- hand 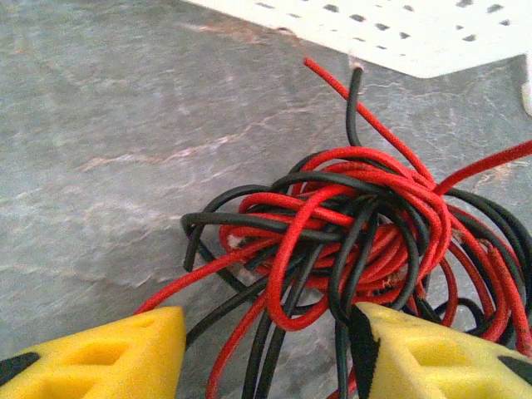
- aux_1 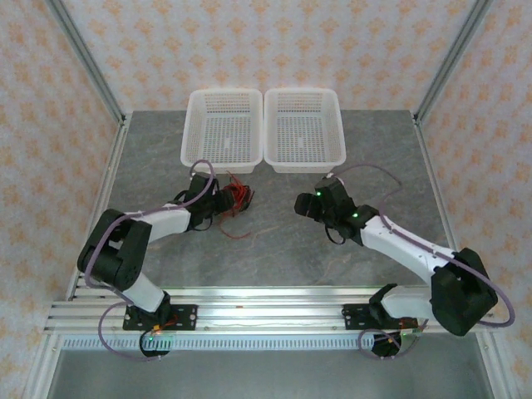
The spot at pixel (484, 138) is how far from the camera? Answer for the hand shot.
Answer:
18.6 centimetres
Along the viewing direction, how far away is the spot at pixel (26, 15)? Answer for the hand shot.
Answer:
11.1 centimetres
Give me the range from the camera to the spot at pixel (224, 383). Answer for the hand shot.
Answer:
11.4 centimetres
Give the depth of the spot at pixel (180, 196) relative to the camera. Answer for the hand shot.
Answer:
11.9 centimetres
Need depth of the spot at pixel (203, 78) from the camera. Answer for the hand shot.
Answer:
13.1 centimetres
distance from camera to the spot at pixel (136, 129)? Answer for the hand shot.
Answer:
11.8 centimetres
